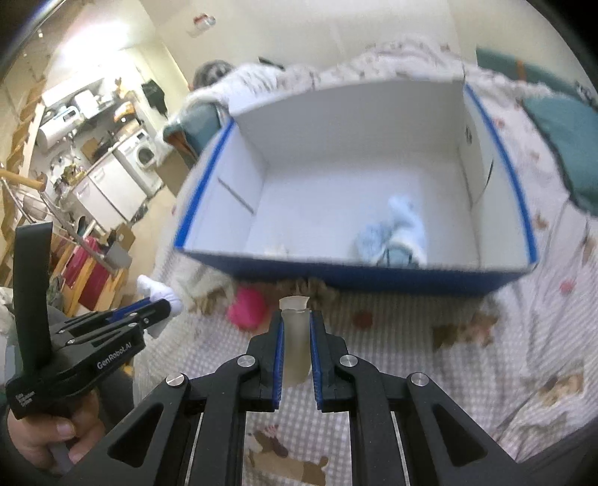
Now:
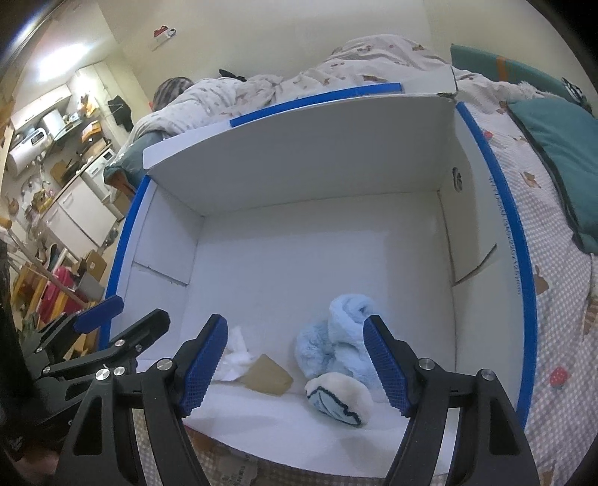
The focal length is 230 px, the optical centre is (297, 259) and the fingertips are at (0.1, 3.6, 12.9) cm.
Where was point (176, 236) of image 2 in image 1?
[250, 171]
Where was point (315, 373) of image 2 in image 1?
[376, 252]
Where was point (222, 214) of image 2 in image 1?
[287, 160]
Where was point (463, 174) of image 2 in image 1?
[472, 132]
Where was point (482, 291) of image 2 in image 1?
[490, 199]
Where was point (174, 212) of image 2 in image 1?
[249, 152]
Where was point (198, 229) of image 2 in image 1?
[264, 172]
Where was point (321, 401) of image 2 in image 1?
[388, 259]
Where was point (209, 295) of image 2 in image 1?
[275, 218]
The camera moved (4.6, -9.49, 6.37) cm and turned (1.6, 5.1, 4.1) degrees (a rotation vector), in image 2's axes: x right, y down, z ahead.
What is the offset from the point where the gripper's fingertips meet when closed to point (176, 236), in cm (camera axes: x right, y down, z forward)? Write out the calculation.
In image 1: (250, 171)
Lens distortion: too large to triangulate
Estimated depth ≈ 28.0 cm
Right of the camera ≈ -16.2 cm
Down from the camera ≈ -3.0 cm
From the fingertips = (right, down, depth) − fingertips = (-16.2, -3.0, 28.0) − (0.1, 3.6, 12.9) = (-16.3, -6.6, 15.1) cm
Would the fingertips close on that exact spot? no
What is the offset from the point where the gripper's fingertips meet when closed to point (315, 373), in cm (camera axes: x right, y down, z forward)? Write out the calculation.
In image 1: (376, 252)
Lens distortion: too large to triangulate
Estimated depth ≈ 17.3 cm
Right of the camera ≈ 1.5 cm
Down from the camera ≈ 9.4 cm
From the fingertips = (right, down, depth) − fingertips = (1.5, 9.4, 17.3) − (0.1, 3.6, 12.9) = (1.4, 5.8, 4.4) cm
Would the fingertips close on that exact spot? no
